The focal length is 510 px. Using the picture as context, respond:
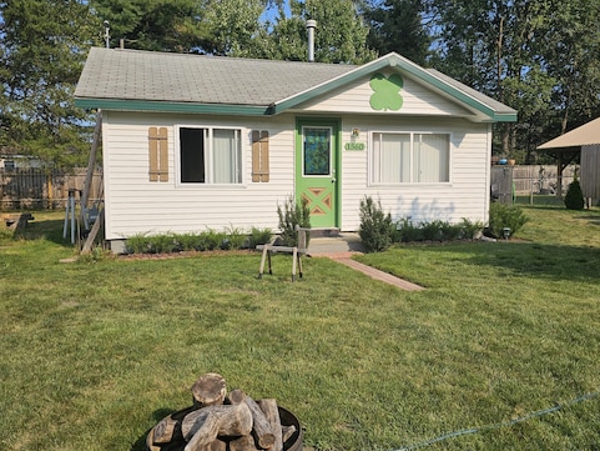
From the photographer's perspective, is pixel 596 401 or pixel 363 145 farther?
pixel 363 145

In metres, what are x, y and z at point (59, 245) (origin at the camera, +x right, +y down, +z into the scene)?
(-4.74, 0.39, 10.15)

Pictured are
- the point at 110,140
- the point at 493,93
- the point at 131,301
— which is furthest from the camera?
the point at 493,93

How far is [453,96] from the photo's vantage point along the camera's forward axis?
9.91 m

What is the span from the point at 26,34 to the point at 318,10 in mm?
13203

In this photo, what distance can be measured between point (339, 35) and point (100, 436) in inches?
958

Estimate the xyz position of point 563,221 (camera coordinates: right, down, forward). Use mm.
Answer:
(7109, -104, 13605)

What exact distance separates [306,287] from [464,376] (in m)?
2.96

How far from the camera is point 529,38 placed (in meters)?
29.7

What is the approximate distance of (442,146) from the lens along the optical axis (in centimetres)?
1068

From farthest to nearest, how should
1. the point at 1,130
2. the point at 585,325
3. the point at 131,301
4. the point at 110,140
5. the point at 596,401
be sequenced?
the point at 1,130 > the point at 110,140 > the point at 131,301 > the point at 585,325 > the point at 596,401

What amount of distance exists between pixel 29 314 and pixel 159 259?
3534 millimetres

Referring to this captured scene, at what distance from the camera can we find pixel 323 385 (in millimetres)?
3436

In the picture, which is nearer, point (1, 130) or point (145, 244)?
point (145, 244)

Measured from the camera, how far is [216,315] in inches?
201

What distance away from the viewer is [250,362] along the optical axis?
383 cm

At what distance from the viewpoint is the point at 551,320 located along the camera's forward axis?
479cm

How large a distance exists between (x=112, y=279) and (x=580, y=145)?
1960cm

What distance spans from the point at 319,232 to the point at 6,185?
14.9 meters

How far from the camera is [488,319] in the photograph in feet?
15.9

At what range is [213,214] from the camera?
9565 mm

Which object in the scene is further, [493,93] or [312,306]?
[493,93]

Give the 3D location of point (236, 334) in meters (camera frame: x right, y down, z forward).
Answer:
(-0.56, 0.95, 4.50)
